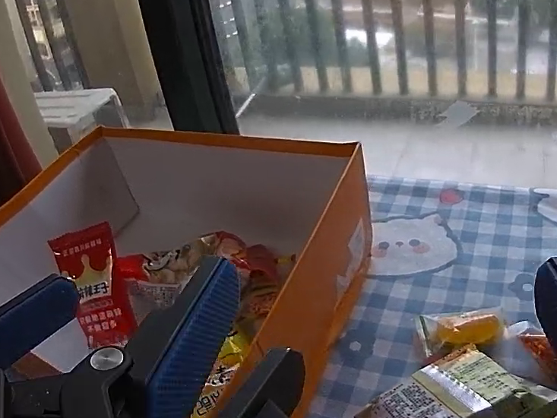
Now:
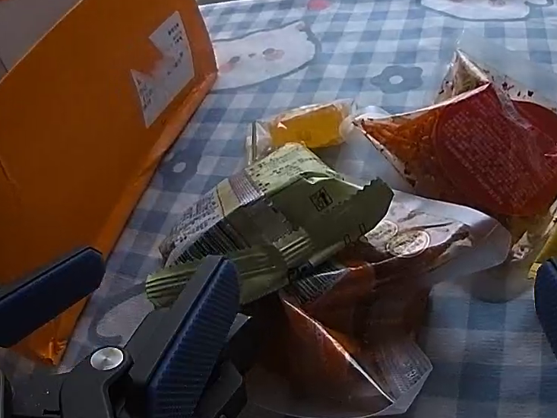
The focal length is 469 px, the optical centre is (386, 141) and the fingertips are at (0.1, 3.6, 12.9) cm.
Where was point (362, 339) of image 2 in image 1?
out of view
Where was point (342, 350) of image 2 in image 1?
out of view
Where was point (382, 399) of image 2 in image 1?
out of view
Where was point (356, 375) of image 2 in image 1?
out of view
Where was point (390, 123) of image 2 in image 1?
[543, 339]
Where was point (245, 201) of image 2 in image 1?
[476, 409]
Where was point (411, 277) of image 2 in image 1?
out of view
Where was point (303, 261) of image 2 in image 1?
out of view
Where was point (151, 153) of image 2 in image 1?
[331, 332]
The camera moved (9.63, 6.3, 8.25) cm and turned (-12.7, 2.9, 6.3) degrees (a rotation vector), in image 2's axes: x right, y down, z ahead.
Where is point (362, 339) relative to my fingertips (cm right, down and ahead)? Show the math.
Same point in image 1: out of view, so can't triangulate
Depth ≈ 15.0 cm
Right of the camera ≈ -0.8 cm
Down from the camera ≈ 6.8 cm
From the fingertips = (right, down, depth) − fingertips = (-0.8, 6.8, 15.0) − (0.1, 3.6, 12.9) = (-0.9, 3.2, 2.1) cm
Between the fingers? no
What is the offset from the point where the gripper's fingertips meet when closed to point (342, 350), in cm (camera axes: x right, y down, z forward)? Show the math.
Same point in image 1: out of view, so can't triangulate
Depth ≈ 13.3 cm
Right of the camera ≈ -1.3 cm
Down from the camera ≈ 6.4 cm
From the fingertips = (right, down, depth) − fingertips = (-1.3, 6.4, 13.3) − (0.1, 3.6, 12.9) = (-1.4, 2.8, 0.4) cm
Between the fingers? no
